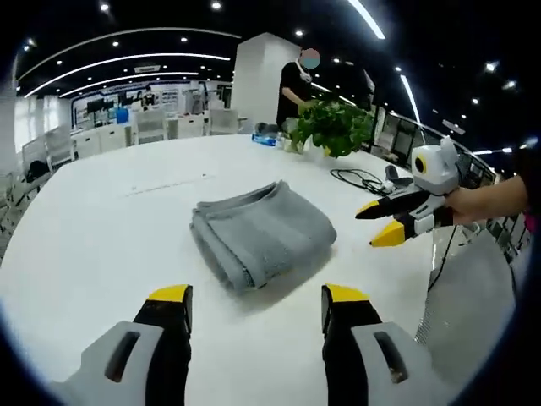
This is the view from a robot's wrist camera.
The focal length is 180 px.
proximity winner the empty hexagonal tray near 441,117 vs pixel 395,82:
not visible
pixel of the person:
296,85
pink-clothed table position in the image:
not in this picture
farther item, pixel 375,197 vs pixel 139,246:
pixel 375,197
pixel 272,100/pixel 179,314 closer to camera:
pixel 179,314
